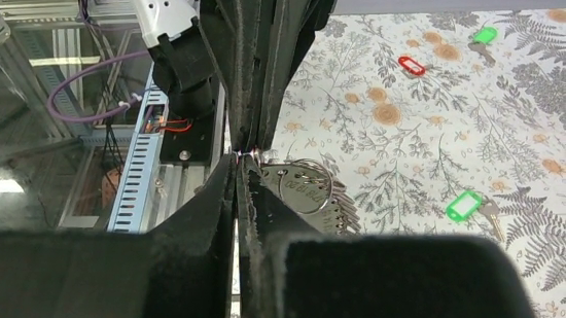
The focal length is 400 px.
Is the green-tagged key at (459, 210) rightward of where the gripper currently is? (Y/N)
Y
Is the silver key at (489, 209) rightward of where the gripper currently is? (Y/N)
Y
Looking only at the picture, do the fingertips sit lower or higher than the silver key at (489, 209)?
higher
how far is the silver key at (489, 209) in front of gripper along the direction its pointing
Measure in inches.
5.3 in
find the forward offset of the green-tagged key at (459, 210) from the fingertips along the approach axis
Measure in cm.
13.3 cm
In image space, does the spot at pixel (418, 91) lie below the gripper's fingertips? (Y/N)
N
